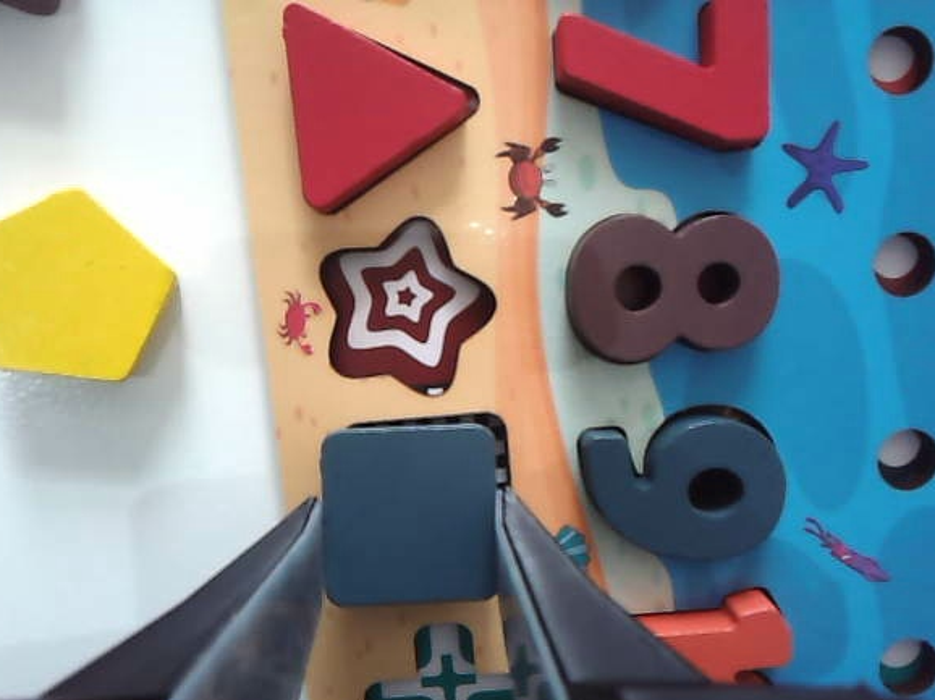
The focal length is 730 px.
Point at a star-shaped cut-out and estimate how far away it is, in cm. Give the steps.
Position in the image: (413, 343)
Edge pixels: (330, 347), (481, 281)
Apparent size = √((481 − 330)² + (347 − 281)²) = 165 px
Real size ≈ 3.3 cm
Depth = focal length × real size ÷ apparent size = 730 × 3.3 ÷ 165 = 14.6 cm
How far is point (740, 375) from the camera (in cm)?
14.6
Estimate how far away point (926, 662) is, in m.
0.16
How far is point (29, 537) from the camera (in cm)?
14.3
